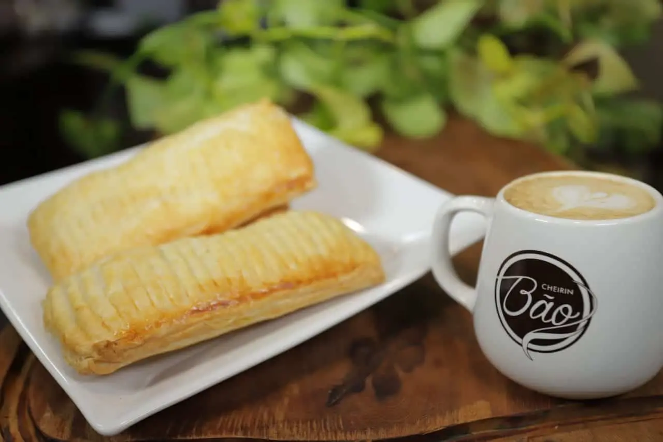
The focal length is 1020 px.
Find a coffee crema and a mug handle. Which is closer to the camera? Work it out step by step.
Coffee crema: pixel (579, 197), depth ≈ 42.3 cm
Mug handle: pixel (443, 247), depth ≈ 46.8 cm
Depths: 42.3 < 46.8
Answer: coffee crema
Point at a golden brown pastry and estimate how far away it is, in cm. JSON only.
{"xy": [205, 287], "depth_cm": 44.7}
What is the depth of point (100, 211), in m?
0.510
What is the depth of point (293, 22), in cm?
65.7
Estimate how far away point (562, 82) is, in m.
0.657
